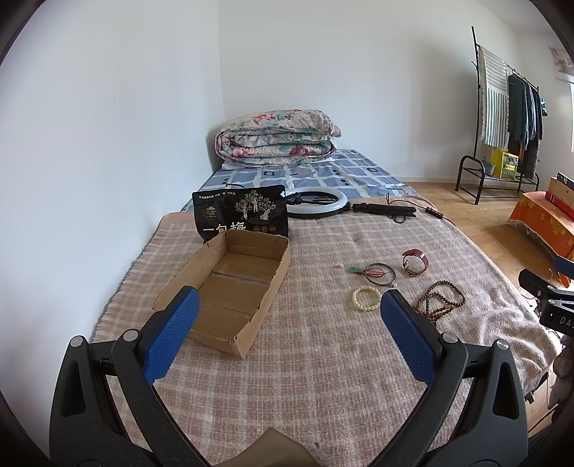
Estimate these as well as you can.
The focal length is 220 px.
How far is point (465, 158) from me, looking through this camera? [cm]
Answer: It's about 155.7 cm away.
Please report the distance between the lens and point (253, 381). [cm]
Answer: About 25.8 cm from the camera.
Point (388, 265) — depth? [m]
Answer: I'd say 0.452 m.
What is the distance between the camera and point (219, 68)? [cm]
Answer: I'd estimate 131.8 cm.
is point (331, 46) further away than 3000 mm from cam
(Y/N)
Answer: N.
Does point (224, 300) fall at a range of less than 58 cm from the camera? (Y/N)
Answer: Y.
